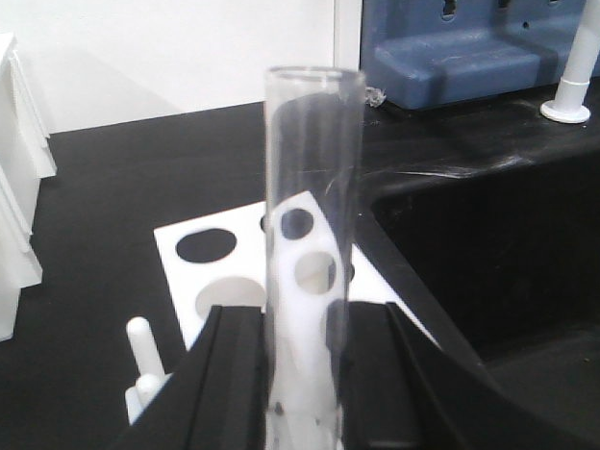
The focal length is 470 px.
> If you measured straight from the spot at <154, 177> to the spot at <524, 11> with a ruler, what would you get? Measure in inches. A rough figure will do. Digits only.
18
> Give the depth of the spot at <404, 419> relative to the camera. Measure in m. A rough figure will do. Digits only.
0.08
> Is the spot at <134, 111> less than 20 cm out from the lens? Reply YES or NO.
NO
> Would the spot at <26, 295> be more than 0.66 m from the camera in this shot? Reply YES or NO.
NO
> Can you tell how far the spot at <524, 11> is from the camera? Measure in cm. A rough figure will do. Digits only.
54
